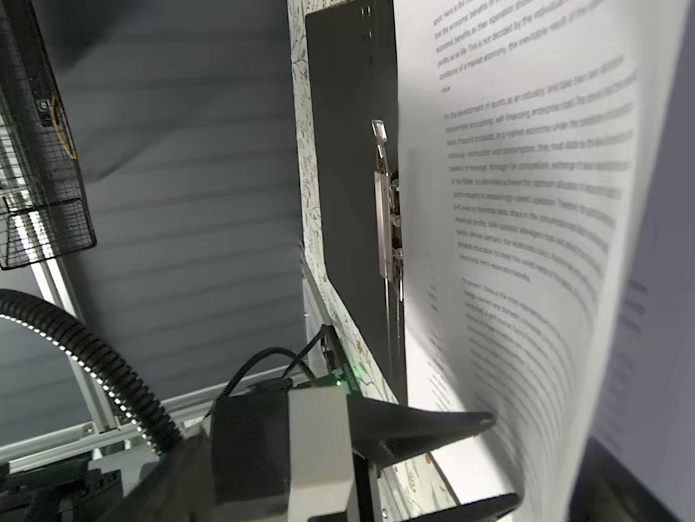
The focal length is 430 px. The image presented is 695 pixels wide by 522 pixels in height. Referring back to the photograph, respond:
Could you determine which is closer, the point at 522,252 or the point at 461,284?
the point at 522,252

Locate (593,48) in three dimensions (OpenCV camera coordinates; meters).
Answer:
(0.079, -0.064, 0.124)

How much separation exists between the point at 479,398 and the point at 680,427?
0.124m

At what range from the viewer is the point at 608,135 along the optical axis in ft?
0.413

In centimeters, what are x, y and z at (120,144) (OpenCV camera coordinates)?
(-32.0, -15.9, 63.9)

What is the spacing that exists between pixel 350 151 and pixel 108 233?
479mm

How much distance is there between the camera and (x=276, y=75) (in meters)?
0.648

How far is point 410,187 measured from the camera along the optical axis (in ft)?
0.901

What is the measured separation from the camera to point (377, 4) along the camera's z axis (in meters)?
0.273

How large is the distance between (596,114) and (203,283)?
744mm

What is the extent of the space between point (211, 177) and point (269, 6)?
0.259 metres

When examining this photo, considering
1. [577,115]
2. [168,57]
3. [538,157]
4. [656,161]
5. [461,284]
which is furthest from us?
[168,57]

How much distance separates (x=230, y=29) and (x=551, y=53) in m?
0.568

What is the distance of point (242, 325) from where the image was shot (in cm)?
86.1

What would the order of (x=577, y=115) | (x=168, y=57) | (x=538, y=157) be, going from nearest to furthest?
(x=577, y=115) → (x=538, y=157) → (x=168, y=57)

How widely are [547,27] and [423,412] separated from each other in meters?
0.176

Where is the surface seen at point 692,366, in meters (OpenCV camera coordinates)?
(0.099, 0.028, 0.116)

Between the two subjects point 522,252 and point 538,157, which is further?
point 522,252

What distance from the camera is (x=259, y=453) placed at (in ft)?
0.477

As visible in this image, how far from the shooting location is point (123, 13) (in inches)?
22.00

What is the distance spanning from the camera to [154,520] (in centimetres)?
7.7

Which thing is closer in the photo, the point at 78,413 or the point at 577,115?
the point at 577,115

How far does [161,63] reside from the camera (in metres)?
0.600
